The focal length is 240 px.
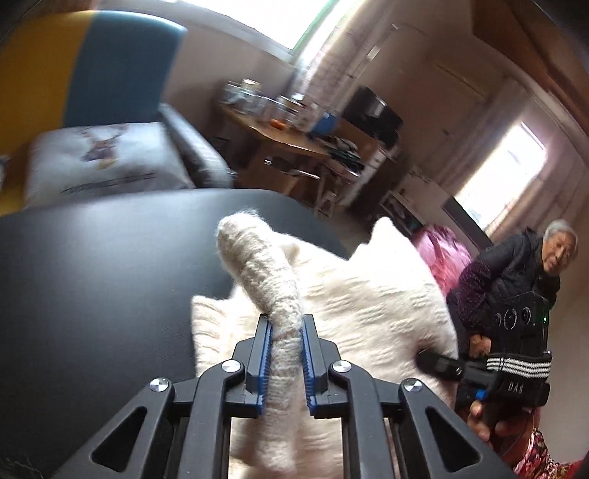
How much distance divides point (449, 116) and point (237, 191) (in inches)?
112.51

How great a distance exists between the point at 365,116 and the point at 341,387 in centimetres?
248.4

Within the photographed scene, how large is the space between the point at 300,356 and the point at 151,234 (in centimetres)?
28.2

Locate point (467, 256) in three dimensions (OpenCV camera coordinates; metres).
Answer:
(1.580, 0.121, 1.715)

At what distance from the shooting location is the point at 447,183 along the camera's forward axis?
2330mm

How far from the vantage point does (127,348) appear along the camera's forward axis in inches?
6.64

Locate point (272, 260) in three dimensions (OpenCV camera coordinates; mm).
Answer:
(-13, 12, 134)

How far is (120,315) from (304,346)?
207 mm

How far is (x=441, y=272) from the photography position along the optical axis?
1.052 meters

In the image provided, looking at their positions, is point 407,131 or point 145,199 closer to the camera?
point 145,199

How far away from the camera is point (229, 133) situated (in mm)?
1277

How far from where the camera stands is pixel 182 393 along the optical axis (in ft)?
0.204

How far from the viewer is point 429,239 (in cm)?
165.6

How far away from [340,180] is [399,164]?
1222 millimetres

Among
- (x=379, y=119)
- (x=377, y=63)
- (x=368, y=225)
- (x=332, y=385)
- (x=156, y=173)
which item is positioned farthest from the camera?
(x=368, y=225)

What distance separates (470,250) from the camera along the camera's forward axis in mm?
2161

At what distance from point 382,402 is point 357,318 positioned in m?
0.095

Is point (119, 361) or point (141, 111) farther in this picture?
point (141, 111)

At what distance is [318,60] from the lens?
1.117m

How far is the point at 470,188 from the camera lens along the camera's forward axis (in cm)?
220.9

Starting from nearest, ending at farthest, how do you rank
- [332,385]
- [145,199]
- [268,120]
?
[332,385]
[145,199]
[268,120]

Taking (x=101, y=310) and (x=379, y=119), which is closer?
(x=101, y=310)

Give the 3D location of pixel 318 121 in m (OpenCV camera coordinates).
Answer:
(0.183, -0.867, 1.570)
